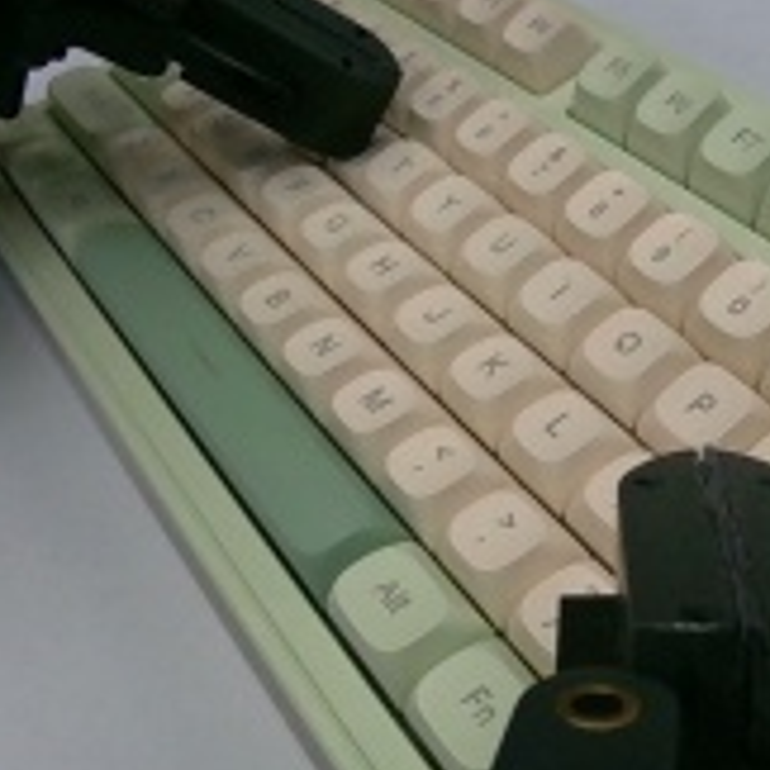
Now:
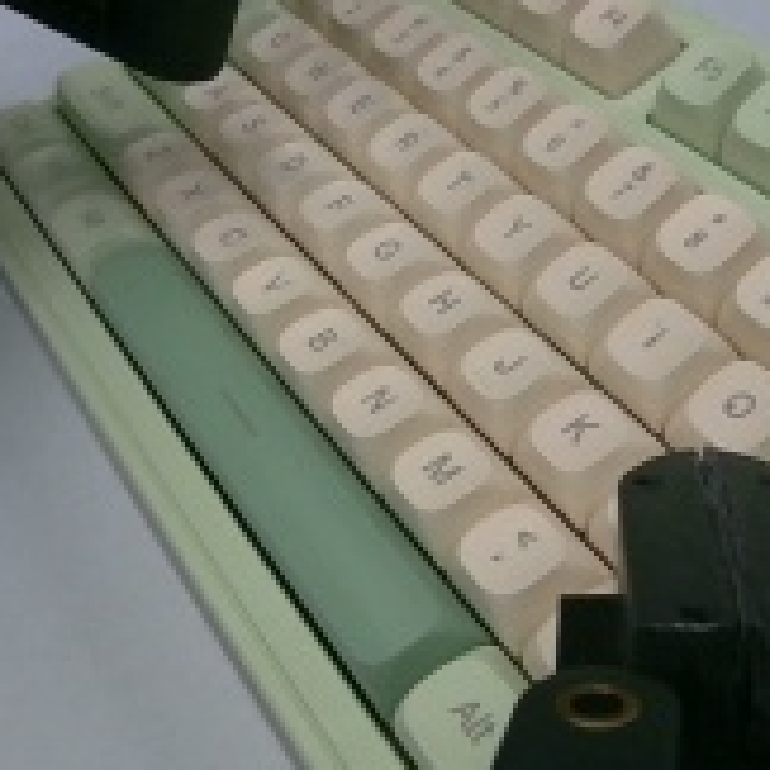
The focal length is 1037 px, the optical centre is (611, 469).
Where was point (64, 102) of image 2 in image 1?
[55, 103]
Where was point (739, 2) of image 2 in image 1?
[665, 16]
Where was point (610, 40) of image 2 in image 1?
[536, 45]
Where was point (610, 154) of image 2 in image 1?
[530, 140]
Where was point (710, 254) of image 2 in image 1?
[610, 221]
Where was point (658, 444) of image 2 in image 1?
[560, 378]
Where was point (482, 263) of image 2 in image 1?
[419, 234]
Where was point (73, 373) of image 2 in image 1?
[60, 334]
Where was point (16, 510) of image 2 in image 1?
[7, 459]
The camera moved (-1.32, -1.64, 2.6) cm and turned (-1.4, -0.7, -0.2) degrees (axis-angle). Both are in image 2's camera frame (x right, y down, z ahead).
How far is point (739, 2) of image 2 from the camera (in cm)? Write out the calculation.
Match in image 1: (665, 16)
Lens distortion: small
Without the rotation = (665, 16) rotated by (1.4, 0.7, 0.2) degrees = (680, -15)
Parallax in x = 680 - 739 = -59 px
Pixels from centre = 680 - 611 = 69 px
Depth = (focal length × move right - pixels from centre × move ahead) / parallax = (1037 × (-1.32) - 69 × 2.6) / (-59) = (-1368.84 - 179.4) / (-59) = -1548.24 / (-59) = 26.2 cm
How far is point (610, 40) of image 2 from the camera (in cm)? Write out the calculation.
Match in image 1: (536, 45)
Lens distortion: small
Without the rotation = (536, 45) rotated by (1.4, 0.7, 0.2) degrees = (550, 15)
Parallax in x = 550 - 610 = -60 px
Pixels from centre = 550 - 611 = -61 px
Depth = (focal length × move right - pixels from centre × move ahead) / parallax = (1037 × (-1.32) - (-61) × 2.6) / (-60) = (-1368.84 - (-158.6)) / (-60) = -1210.24 / (-60) = 20.2 cm
